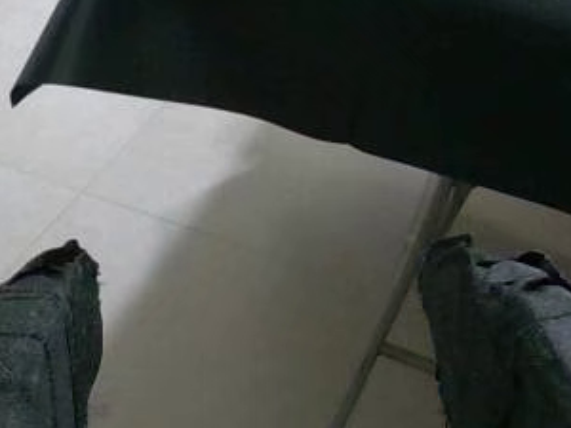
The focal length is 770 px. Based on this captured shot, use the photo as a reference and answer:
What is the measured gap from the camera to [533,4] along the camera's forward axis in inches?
14.04

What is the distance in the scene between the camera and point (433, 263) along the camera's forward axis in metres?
0.106

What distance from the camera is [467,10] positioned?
364 mm

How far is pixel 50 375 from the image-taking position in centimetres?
7.4

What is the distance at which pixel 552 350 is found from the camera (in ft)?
0.246

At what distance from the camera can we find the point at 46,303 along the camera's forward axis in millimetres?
80

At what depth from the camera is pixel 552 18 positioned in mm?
356

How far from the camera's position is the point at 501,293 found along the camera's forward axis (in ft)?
0.281

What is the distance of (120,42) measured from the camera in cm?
42.3
